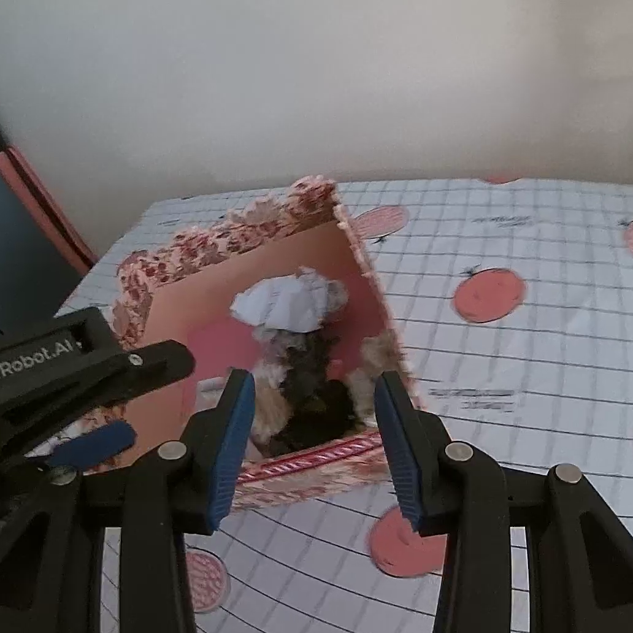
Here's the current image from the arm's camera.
[request] I'd like the real length of the paper ball seen at <286, 305>, please. No need to be exact.
[reply] about 8 cm
[request] Tell me how far into the scene the white grid cloth seen at <581, 339> sits, measured from the camera. No need to be exact.
[reply] about 24 cm
[request] Along the viewing direction, how far away is the paper ball seen at <286, 305>? No need to be exact.
[reply] about 29 cm
[request] Camera distance of the pink board seen at <41, 204>? No need to be exact.
[reply] about 117 cm
